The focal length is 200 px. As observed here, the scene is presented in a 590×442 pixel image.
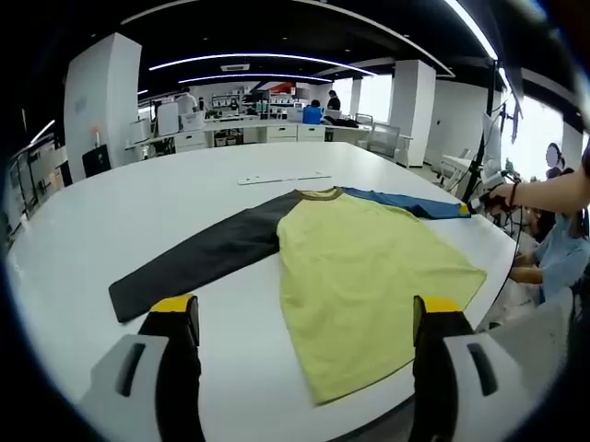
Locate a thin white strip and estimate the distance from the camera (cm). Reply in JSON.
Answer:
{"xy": [282, 176], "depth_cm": 59.5}

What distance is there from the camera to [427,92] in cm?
299.6

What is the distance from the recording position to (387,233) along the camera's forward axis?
0.360 m

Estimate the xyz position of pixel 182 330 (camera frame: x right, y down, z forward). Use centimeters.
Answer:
(-5.3, 4.9, 6.3)

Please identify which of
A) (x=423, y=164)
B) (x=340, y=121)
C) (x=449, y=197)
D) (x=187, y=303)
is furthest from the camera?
(x=423, y=164)

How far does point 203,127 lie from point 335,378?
263.4cm

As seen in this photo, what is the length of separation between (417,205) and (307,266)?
0.359m

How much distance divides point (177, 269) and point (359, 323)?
0.273 m

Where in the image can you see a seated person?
(553, 253)

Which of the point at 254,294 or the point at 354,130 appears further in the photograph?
the point at 354,130

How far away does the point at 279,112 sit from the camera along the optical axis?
4.830 meters

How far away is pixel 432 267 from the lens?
283mm

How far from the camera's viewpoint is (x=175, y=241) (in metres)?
0.315

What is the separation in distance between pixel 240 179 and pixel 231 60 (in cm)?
565.1

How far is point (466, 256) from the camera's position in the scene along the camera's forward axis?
12.01 inches

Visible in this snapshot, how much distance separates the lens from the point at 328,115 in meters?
2.896

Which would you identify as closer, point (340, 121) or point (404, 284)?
point (404, 284)

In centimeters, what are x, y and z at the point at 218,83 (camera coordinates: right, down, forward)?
(-277.5, -443.2, 481.4)

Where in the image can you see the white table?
(83,230)

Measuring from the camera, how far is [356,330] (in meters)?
0.195
